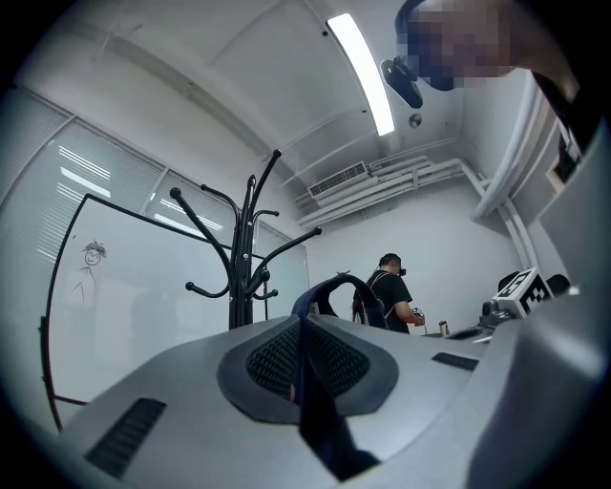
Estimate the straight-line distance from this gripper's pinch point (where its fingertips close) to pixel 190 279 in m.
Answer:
0.771

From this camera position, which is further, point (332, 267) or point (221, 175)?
point (332, 267)

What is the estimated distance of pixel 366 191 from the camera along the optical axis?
1939 mm

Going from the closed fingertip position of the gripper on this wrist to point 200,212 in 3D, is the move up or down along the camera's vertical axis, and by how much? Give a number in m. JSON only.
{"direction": "up", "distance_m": 0.333}

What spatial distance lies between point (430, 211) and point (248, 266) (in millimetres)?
2610

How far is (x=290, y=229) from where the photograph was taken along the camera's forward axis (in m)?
2.242

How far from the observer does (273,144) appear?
5.763 feet

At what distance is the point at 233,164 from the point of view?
1539 millimetres

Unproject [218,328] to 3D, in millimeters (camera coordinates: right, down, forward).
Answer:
(-448, 437, 625)

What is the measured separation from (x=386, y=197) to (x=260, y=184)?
7.173 feet

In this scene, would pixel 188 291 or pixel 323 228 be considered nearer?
pixel 188 291

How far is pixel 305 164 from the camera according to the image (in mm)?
2161

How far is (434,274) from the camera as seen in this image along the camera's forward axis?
154.0 cm

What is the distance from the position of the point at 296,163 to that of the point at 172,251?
81.17 inches

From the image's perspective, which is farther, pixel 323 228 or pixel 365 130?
pixel 323 228

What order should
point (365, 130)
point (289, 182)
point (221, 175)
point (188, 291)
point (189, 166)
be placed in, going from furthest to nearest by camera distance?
point (289, 182) > point (365, 130) > point (221, 175) > point (189, 166) > point (188, 291)

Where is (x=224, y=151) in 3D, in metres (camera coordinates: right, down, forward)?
(-0.970, -1.141, 1.456)

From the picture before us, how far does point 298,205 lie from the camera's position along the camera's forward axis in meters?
2.670

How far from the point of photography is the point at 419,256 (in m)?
1.722

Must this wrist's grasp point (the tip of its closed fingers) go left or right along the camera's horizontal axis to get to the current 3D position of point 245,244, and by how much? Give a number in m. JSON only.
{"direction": "left", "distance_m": 0.148}

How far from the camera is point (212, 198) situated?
1.215 m

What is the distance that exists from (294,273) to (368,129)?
2342 mm

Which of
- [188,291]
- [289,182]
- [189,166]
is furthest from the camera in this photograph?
[289,182]

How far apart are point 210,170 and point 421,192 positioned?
299.3cm

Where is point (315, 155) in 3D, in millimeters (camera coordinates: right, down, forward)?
(177, -1392, 2033)

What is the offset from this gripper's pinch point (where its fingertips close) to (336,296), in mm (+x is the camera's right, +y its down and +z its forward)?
(480, 735, 1966)

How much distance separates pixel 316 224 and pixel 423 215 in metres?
1.763
